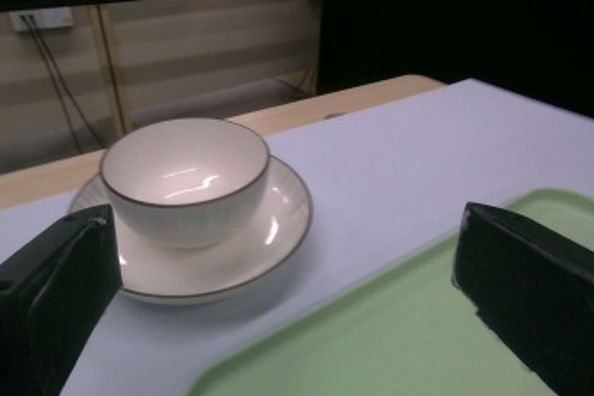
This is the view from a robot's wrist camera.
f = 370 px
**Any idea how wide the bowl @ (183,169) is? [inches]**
4.2in

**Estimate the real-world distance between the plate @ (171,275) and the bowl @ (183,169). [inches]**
3.4in

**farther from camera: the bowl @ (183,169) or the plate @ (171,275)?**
the bowl

